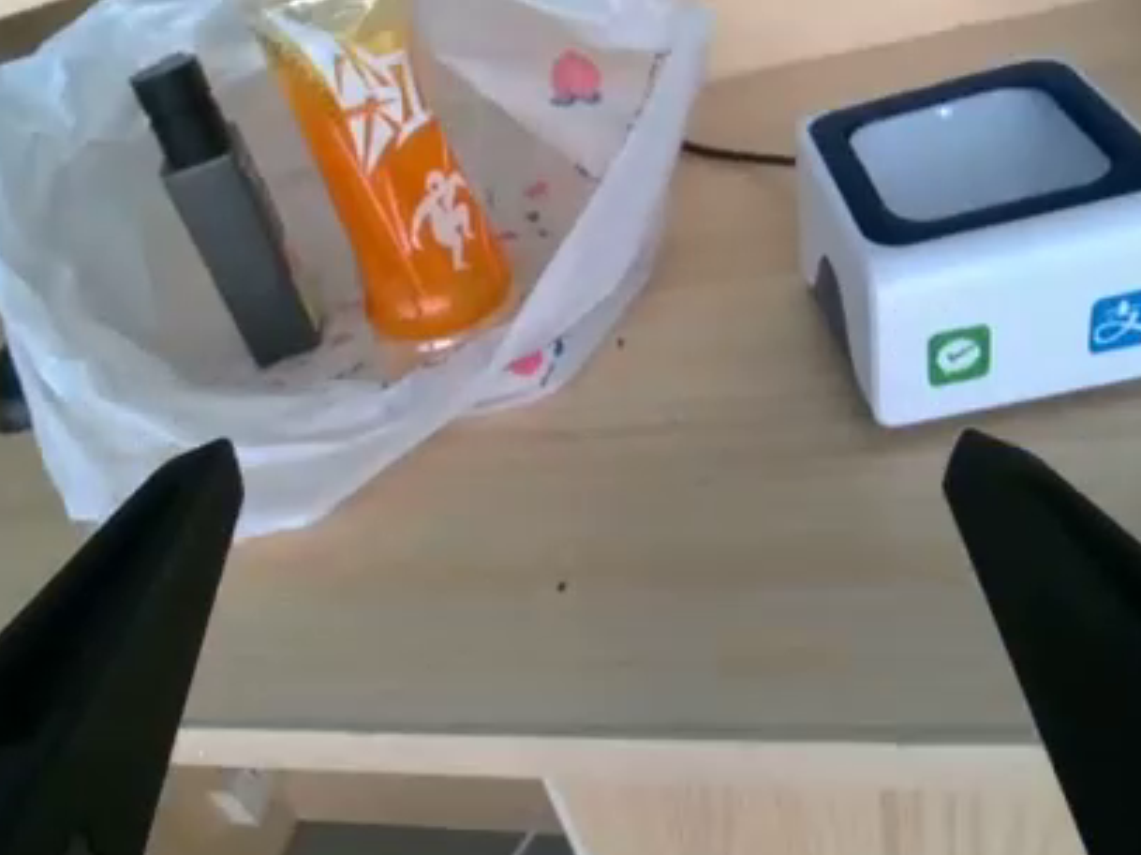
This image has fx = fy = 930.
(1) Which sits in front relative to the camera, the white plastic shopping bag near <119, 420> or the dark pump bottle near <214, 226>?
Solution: the white plastic shopping bag
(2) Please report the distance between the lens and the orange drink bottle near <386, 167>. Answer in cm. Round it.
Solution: around 35 centimeters
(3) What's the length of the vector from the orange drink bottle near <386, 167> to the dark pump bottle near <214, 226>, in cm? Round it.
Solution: around 11 centimeters
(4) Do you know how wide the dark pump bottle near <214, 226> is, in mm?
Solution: around 37 millimeters
